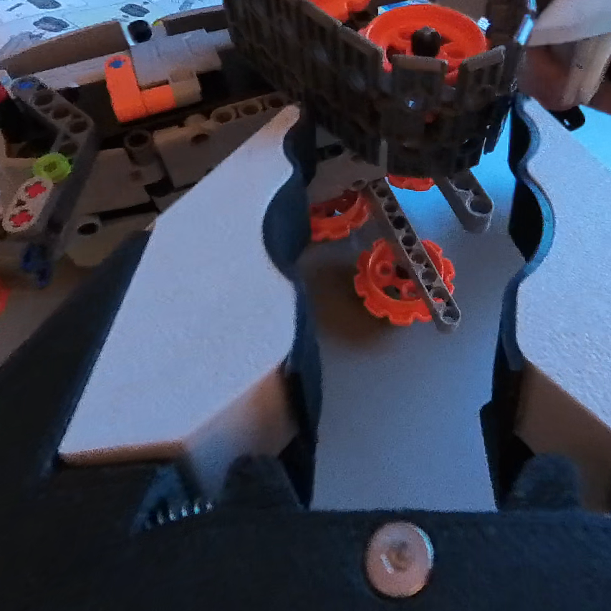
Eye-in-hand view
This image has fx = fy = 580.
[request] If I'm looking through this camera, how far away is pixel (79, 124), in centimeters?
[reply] 15.1cm
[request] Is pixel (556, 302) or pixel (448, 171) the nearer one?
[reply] Pixel (556, 302)
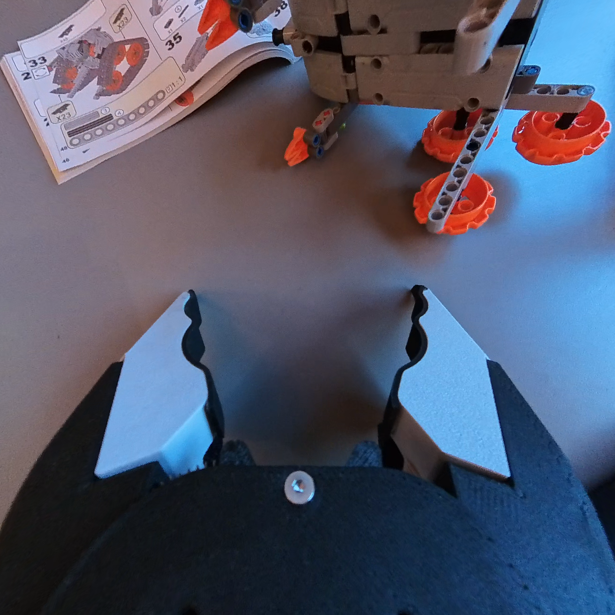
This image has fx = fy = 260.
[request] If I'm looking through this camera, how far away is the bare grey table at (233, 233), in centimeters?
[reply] 15.8cm
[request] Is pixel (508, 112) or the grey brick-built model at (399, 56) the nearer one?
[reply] The grey brick-built model at (399, 56)
